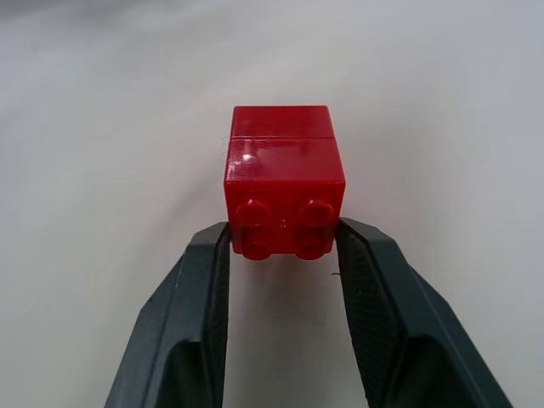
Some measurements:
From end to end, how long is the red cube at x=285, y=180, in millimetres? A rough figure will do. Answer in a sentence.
The actual length of the red cube at x=285, y=180 is close to 49 mm.
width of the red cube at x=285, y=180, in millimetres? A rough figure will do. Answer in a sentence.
A grasp on the red cube at x=285, y=180 requires a jaw opening of about 32 mm.
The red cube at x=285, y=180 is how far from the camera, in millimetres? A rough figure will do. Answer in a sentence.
The camera is separated from the red cube at x=285, y=180 by 88 mm.
